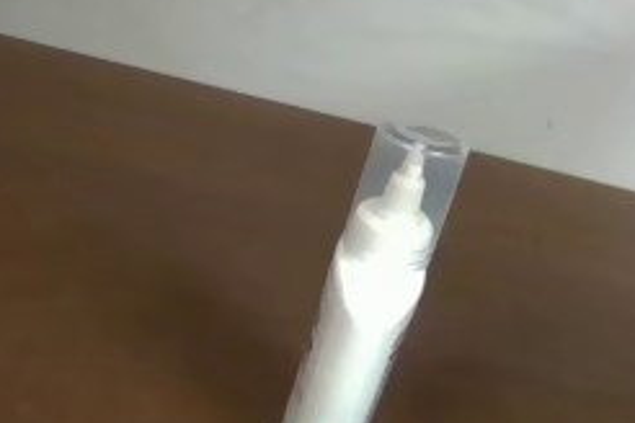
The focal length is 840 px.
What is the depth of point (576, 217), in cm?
57.2
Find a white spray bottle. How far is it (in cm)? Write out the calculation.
Location: (414, 166)
Opposite edges: (322, 299), (406, 326)
Size in pixels = sqrt((406 - 322)^2 + (326 - 299)^2) = 88 px
Real size ≈ 2.8 cm
Distance = focal length * real size / size in pixels = 840 * 2.8 / 88 = 26.7 cm
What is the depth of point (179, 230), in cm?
45.2
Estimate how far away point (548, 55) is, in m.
0.59
